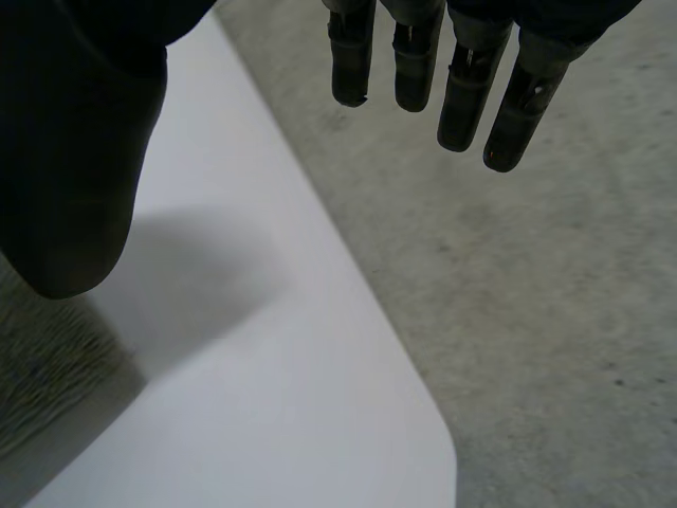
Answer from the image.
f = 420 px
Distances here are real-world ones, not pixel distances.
How much distance lies between pixel [427, 278] and pixel [257, 40], point to point?
0.368 meters.
What's the camera depth reading for pixel [240, 107]?
0.465 meters.
Measure the straight-line distance from pixel [403, 157] to pixel [517, 334].
0.255 meters.
Measure pixel [414, 307] to pixel [341, 284], straight line.
0.113 meters.
What's the z-distance of pixel [427, 278] from the camera?
0.520 meters.
Work out how far pixel [341, 284] is from the camera's viewpoint.
0.481 meters.
If I'm looking through this camera, how far away is pixel [414, 307]?
0.533 meters.
